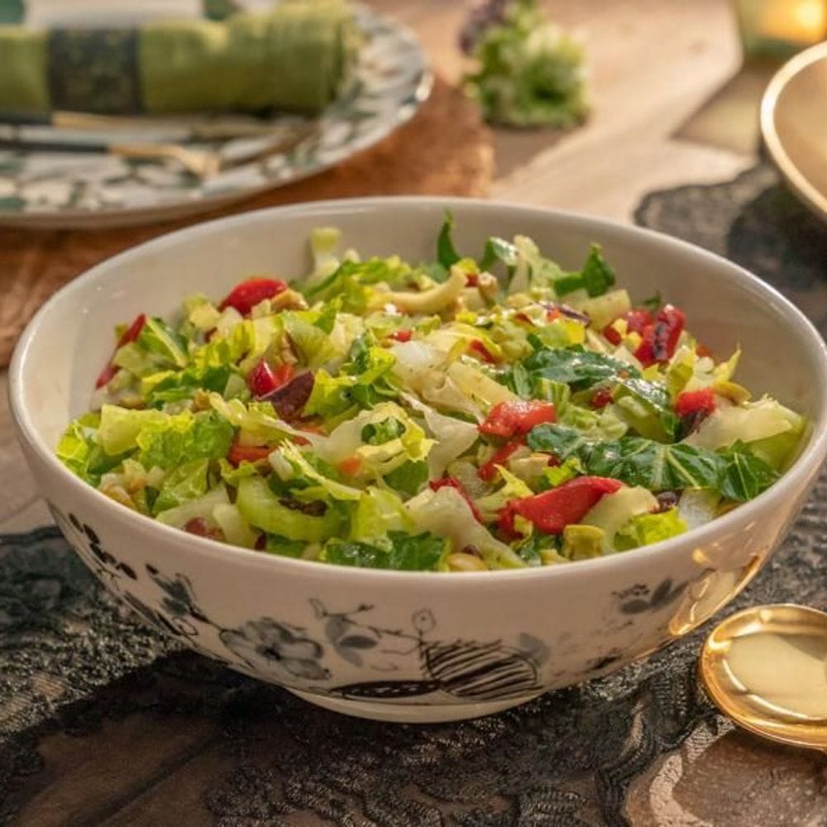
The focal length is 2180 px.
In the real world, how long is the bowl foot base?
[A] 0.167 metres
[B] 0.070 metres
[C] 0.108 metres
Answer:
B
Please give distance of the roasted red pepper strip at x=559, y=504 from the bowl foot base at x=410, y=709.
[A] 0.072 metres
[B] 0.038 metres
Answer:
A
